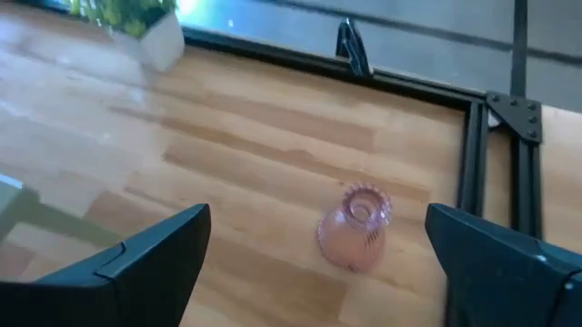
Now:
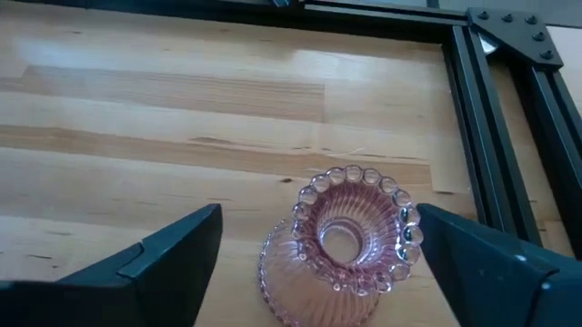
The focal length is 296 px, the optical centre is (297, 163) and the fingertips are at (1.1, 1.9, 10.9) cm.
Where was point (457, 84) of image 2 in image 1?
[464, 143]
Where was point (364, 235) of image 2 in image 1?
[371, 211]
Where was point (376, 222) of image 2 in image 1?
[376, 207]
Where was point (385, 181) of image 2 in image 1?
[383, 190]
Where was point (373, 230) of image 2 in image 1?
[375, 210]
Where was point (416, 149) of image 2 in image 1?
[424, 179]
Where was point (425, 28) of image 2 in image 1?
[453, 101]
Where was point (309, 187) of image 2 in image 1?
[350, 188]
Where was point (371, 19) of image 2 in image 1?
[416, 90]
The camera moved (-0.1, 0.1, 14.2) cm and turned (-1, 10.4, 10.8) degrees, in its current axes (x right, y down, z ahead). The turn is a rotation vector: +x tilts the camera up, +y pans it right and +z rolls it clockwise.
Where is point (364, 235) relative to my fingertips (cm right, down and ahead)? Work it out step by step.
Same point in image 1: (371, 211)
Lens distortion: small
Corrected for the turn = (371, 211) rotated by (1, -10.4, -10.8) degrees = (323, 195)
Shift in x = 323 − 364 = -41 px
Pixels from centre = 323 − 297 = 26 px
Depth = (focal length × move right − pixels from centre × move ahead) ÷ shift = (296 × (-0.1) − 26 × 14.2) ÷ (-41) = (-29.6 − 369.2) ÷ (-41) = -398.8 ÷ (-41) = 9.7 cm
Right of the camera = (x − centre x) × depth ÷ focal length = (364 − 297) × 9.7 ÷ 296 = 2.2 cm
Down from the camera = (y − centre y) × depth ÷ focal length = (235 − 163) × 9.7 ÷ 296 = 2.4 cm
Offset = (right, down, depth) − fingertips = (2.2, 2.4, 9.7) − (1.1, 1.9, 10.9) = (1.1, 0.5, -1.2) cm
Would the fingertips close on that exact spot? yes
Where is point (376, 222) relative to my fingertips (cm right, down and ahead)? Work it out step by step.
Same point in image 1: (376, 207)
Lens distortion: small
Corrected for the turn = (376, 207) rotated by (1, -10.4, -10.8) degrees = (327, 190)
Shift in x = 327 − 376 = -49 px
Pixels from centre = 327 − 297 = 30 px
Depth = (focal length × move right − pixels from centre × move ahead) ÷ shift = (296 × (-0.1) − 30 × 14.2) ÷ (-49) = (-29.6 − 426) ÷ (-49) = -455.6 ÷ (-49) = 9.3 cm
Right of the camera = (x − centre x) × depth ÷ focal length = (376 − 297) × 9.3 ÷ 296 = 2.5 cm
Down from the camera = (y − centre y) × depth ÷ focal length = (222 − 163) × 9.3 ÷ 296 = 1.9 cm
Offset = (right, down, depth) − fingertips = (2.5, 1.9, 9.3) − (1.1, 1.9, 10.9) = (1.4, 0.0, -1.6) cm
Would the fingertips close on that exact spot? yes
